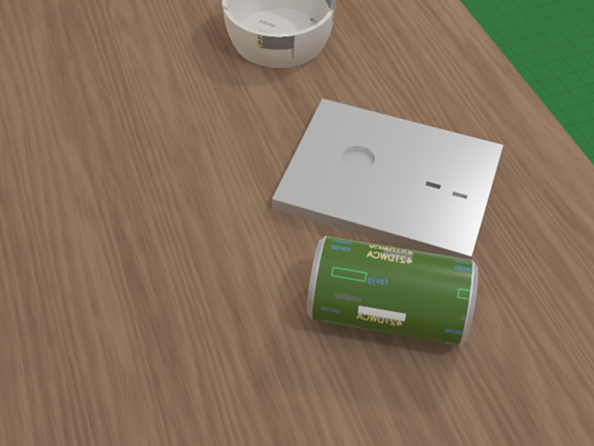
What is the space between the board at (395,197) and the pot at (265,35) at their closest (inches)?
2.4
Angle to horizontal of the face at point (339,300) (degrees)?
59
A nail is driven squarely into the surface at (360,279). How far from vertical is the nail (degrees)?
26
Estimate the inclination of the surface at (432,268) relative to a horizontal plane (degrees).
7
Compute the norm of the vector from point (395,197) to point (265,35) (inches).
8.4
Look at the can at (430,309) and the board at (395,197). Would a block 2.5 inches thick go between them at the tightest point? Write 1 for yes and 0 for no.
0
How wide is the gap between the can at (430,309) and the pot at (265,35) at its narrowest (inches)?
9.6
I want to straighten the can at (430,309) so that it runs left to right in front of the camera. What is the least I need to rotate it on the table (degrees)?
11
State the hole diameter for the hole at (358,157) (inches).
1.2
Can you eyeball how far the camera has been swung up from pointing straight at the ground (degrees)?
38
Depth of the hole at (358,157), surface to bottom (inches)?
0.2
